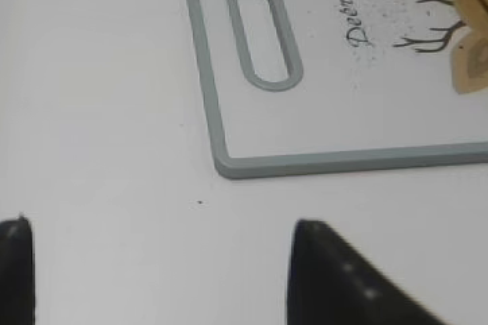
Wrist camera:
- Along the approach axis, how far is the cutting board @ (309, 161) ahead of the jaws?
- Approximately 25.3 cm
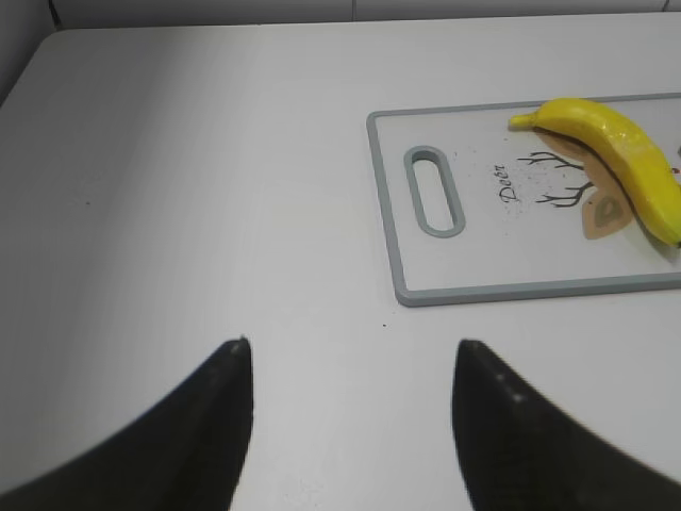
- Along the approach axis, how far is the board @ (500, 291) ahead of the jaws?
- Approximately 25.4 cm
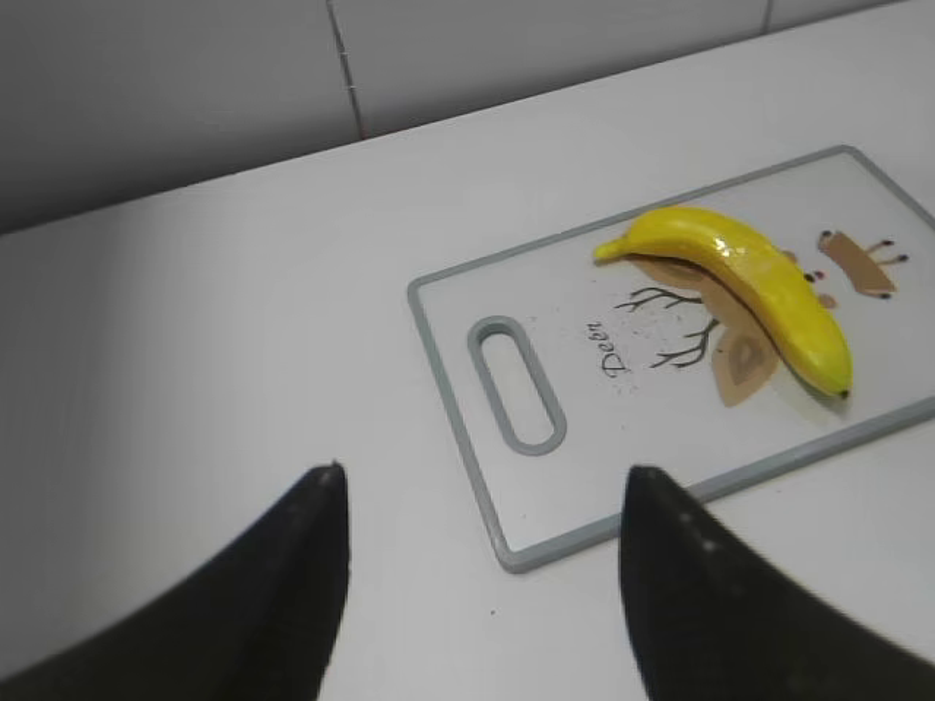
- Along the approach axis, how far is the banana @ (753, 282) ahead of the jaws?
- Approximately 33.7 cm
